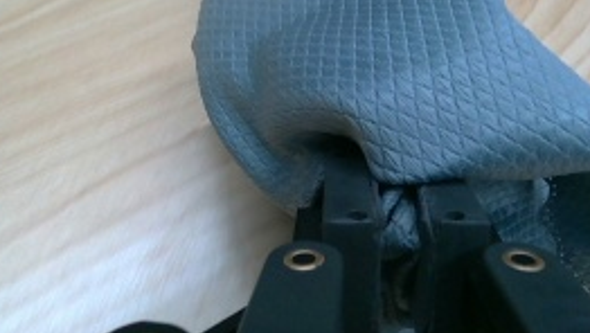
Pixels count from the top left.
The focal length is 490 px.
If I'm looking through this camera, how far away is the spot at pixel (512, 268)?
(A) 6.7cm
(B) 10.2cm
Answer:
A
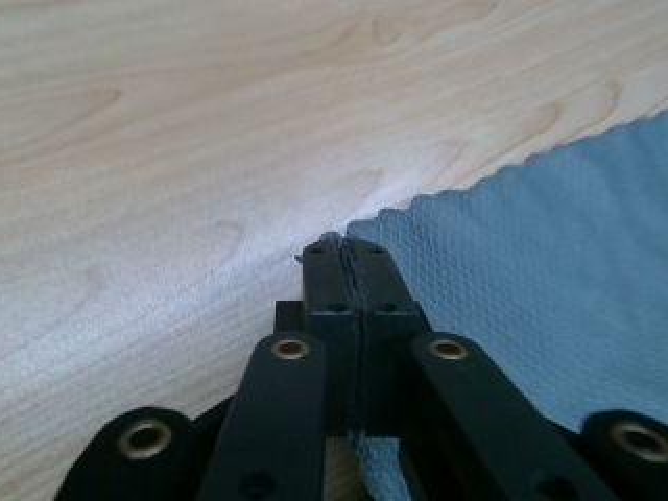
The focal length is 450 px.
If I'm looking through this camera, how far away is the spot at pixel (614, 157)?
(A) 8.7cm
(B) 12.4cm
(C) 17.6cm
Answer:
C
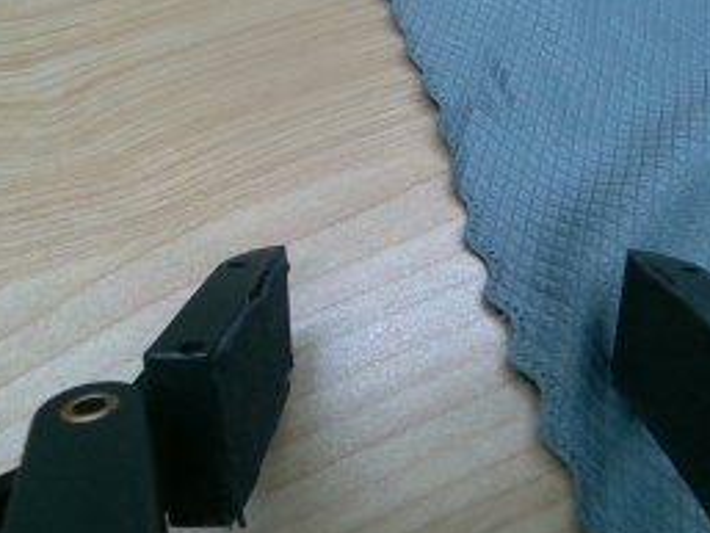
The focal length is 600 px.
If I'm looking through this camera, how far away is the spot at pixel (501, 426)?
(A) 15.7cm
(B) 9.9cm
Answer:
B
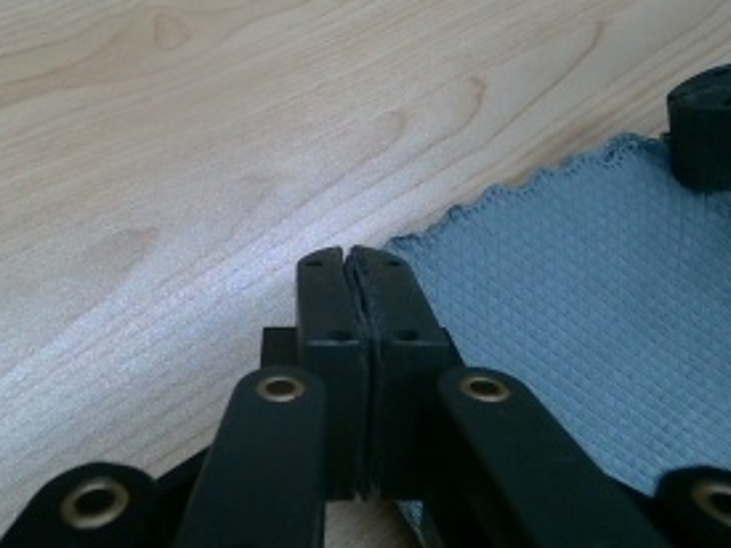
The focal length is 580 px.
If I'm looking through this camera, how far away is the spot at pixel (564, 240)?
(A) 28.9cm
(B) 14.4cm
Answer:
B
